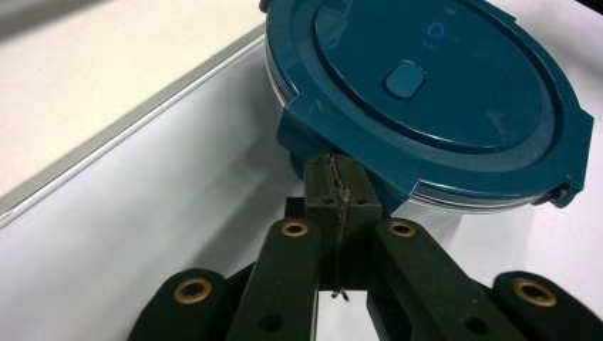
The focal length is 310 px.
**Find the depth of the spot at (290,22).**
About 5.0 inches

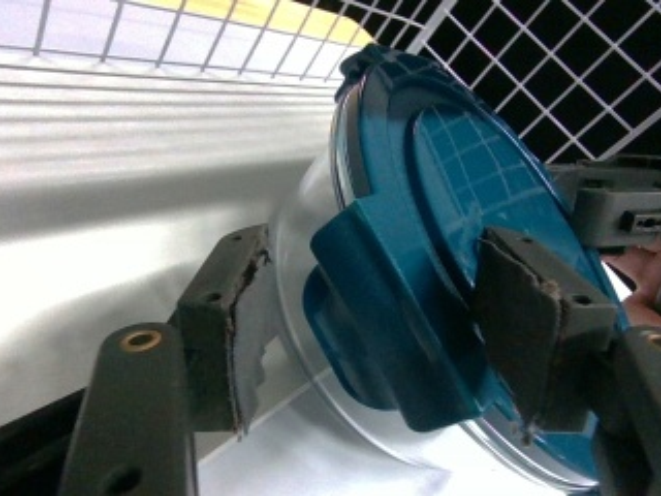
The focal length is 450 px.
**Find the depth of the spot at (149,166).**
About 6.5 inches

